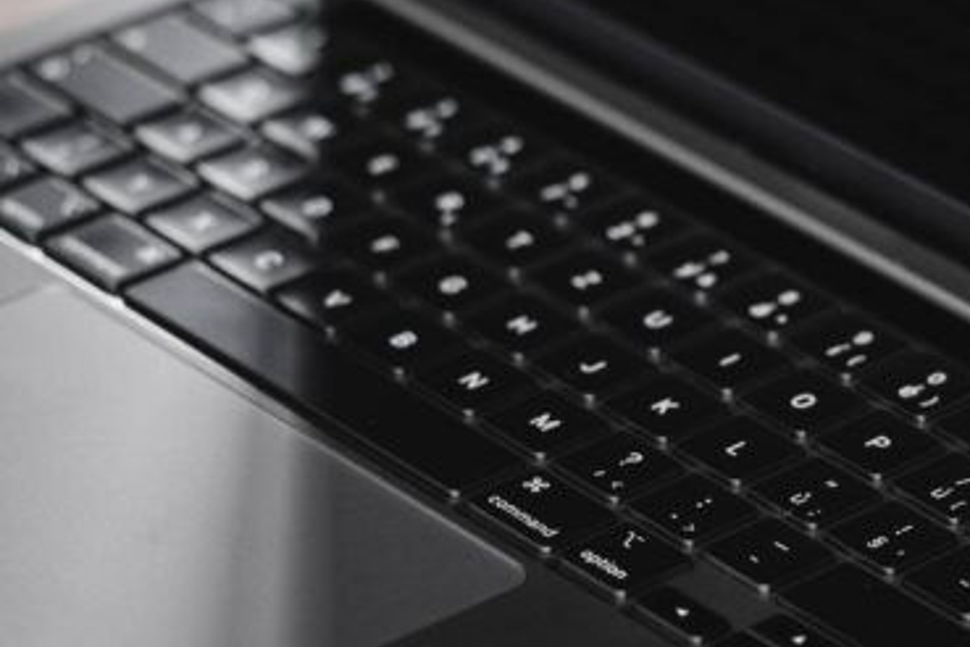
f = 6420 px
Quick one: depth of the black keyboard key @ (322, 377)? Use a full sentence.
The camera is separated from the black keyboard key @ (322, 377) by 114.6 centimeters.

